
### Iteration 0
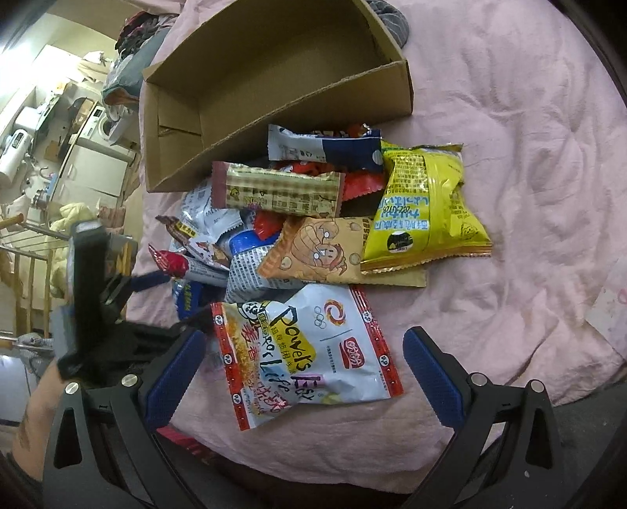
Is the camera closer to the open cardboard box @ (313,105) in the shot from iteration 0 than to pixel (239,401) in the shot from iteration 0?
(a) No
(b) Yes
(b)
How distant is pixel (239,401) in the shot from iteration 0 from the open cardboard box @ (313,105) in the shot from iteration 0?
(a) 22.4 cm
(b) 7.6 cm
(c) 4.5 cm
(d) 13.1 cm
(a)

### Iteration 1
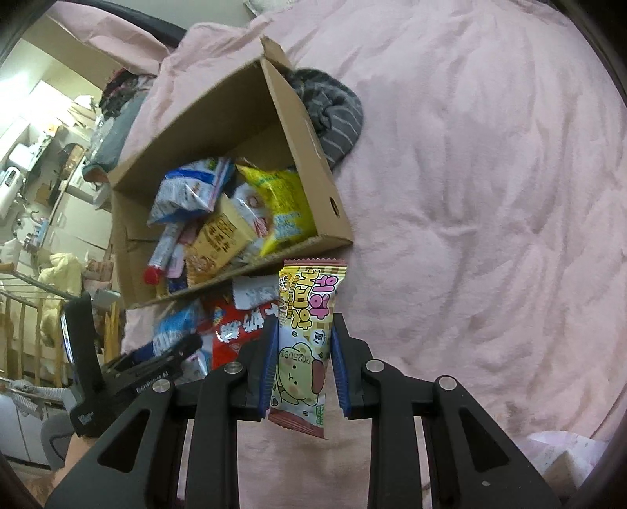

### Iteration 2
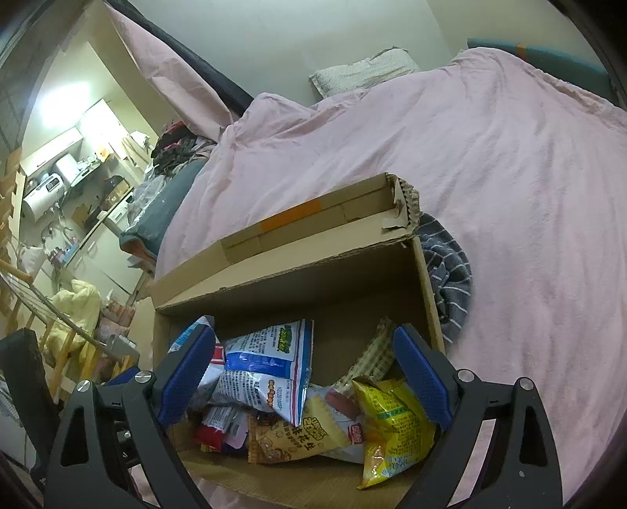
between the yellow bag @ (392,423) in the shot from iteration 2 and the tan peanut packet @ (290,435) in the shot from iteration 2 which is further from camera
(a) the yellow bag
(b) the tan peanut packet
(b)
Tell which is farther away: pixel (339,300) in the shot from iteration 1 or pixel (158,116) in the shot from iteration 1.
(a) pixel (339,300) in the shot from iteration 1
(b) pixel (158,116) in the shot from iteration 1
(b)
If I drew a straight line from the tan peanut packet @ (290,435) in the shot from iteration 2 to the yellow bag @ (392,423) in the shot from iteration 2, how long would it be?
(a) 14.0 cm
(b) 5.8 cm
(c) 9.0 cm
(c)
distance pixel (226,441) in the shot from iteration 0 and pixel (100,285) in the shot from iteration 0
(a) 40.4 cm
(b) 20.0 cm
(b)
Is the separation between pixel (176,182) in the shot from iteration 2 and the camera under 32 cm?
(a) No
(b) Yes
(a)
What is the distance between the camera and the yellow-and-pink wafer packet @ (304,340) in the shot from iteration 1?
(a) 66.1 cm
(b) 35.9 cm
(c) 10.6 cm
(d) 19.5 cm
(c)
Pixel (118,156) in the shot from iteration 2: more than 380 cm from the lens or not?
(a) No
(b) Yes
(a)
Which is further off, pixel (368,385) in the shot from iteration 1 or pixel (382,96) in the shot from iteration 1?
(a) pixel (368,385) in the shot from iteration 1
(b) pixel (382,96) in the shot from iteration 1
(b)
